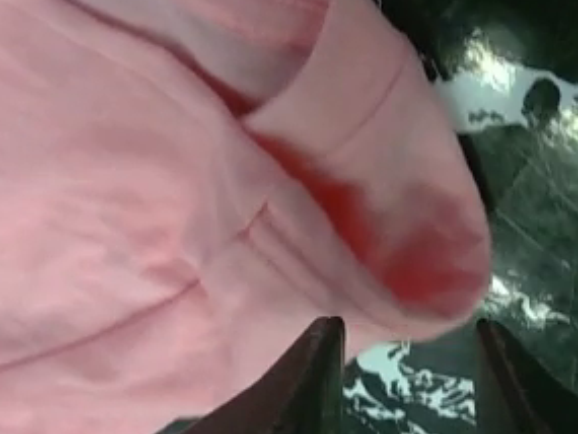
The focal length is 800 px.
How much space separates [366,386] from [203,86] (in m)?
0.101

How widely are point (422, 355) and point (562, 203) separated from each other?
2.46 inches

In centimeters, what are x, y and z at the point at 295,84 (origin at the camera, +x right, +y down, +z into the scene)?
(0.1, -2.3, 13.9)

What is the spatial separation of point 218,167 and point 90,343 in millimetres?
73

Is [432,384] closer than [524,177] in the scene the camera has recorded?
No

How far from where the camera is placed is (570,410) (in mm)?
95

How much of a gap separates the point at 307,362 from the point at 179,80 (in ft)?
0.216

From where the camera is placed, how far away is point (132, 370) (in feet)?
0.672

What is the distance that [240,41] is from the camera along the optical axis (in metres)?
0.151

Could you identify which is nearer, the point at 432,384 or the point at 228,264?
the point at 228,264

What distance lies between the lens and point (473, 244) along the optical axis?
0.163 m

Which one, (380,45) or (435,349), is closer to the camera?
(380,45)

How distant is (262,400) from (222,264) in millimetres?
60

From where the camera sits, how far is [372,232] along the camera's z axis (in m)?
0.160

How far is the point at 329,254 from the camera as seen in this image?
0.151 meters

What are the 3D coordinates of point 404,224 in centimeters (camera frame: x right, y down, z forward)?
(2.4, 0.1, 16.0)

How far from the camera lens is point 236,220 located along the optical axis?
0.156 m

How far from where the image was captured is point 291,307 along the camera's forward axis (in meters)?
0.161

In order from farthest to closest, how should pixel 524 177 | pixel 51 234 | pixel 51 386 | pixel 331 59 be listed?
pixel 51 386, pixel 51 234, pixel 524 177, pixel 331 59

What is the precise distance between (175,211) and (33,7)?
0.161 ft

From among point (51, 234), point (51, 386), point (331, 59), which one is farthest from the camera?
point (51, 386)

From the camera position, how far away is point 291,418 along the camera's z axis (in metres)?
0.097

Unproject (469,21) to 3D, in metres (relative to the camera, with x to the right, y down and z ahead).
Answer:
(0.033, -0.035, 0.142)
